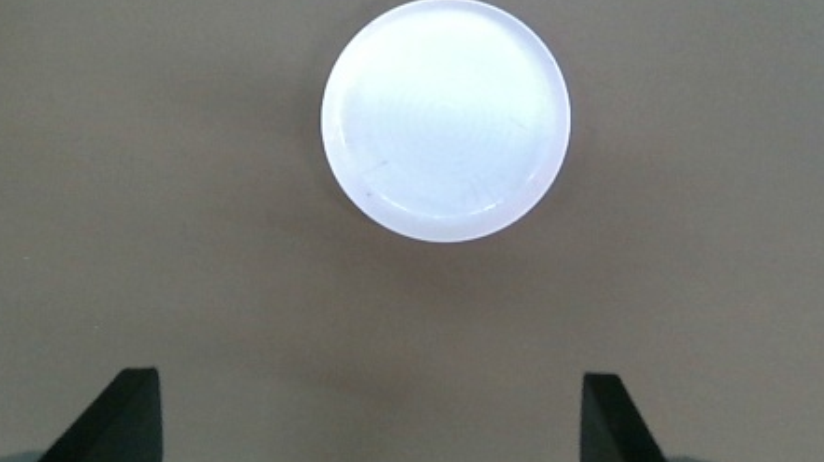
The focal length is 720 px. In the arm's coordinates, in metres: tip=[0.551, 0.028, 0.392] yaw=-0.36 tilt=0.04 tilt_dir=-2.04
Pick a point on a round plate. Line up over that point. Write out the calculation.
Round plate: at (444, 101)
Going straight down, the gripper lands at: (409, 123)
Error right in the image ≈ 0.027 m
Error up in the image ≈ 0.017 m
Image right, in the arm's axes = (cos(yaw), sin(yaw)) = (cos(-0.36), sin(-0.36)) = (0.936, -0.352)
Image up, in the arm's axes = (-sin(yaw), cos(yaw)) = (0.352, 0.936)
Move = error right × image right + error up × image up = 0.027 × (0.936, -0.352) + 0.017 × (0.352, 0.936) = (0.031, 0.006) m
Goal = tip + move = (0.551, 0.028) + (0.031, 0.006) = (0.582, 0.034) m
Length of the move = √(0.031² + 0.006²) = 0.032 m
Already lined up (within 0.02 m)? 0.032 ≥ 0.02, so no
